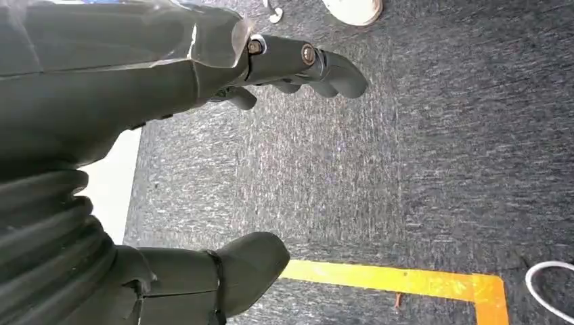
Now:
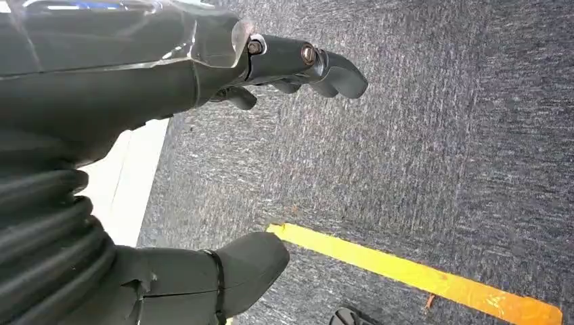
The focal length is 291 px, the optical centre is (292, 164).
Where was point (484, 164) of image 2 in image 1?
[416, 166]
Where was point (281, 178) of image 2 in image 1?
[248, 215]
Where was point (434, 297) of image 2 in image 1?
[400, 295]
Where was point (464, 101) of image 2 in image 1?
[388, 116]
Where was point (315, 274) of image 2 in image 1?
[293, 301]
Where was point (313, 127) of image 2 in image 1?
[269, 162]
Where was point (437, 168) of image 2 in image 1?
[379, 177]
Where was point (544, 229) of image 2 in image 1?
[472, 211]
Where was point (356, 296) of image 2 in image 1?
[334, 314]
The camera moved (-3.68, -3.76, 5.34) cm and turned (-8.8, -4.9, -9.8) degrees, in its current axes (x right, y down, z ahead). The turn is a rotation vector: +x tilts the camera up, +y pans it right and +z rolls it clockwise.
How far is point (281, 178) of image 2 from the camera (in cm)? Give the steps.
In image 1: (248, 215)
Lens distortion: small
Corrected for the turn = (248, 215) rotated by (8.8, 4.9, 9.8) degrees = (269, 164)
Shift in y = 164 − 178 = -14 px
Pixels from centre = 164 − 164 = 0 px
Depth = (focal length × move down − pixels from centre × move ahead) ÷ shift = (291 × (-3.76) − 0 × 5.34) ÷ (-14) = (-1094.16 − 0) ÷ (-14) = -1094.16 ÷ (-14) = 78.2 cm
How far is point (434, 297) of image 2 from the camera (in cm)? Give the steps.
In image 1: (400, 295)
Lens distortion: small
Corrected for the turn = (400, 295) rotated by (8.8, 4.9, 9.8) degrees = (402, 265)
Shift in x = 402 − 434 = -32 px
Pixels from centre = 402 − 292 = 110 px
Depth = (focal length × move right − pixels from centre × move ahead) ÷ shift = (291 × (-3.68) − 110 × 5.34) ÷ (-32) = (-1070.88 − 587.4) ÷ (-32) = -1658.28 ÷ (-32) = 51.8 cm
